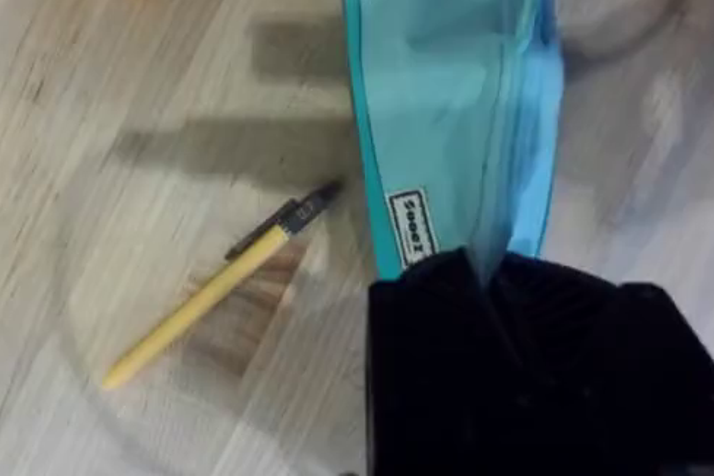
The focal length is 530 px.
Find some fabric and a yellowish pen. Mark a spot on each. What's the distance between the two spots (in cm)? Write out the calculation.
Fabric: at (425, 73), depth ~ 23.1 cm
Yellowish pen: at (263, 243), depth ~ 25.4 cm
Offset across the image ~ 10.5 cm
Depth offset = 25.4 - 23.1 = 2.3 cm
Distance = sqrt(offset across the image**2 + depth offset**2) = sqrt(10.5**2 + 2.3**2) = 10.7 cm
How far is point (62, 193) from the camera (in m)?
0.253
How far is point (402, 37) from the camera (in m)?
0.234
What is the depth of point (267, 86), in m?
0.260
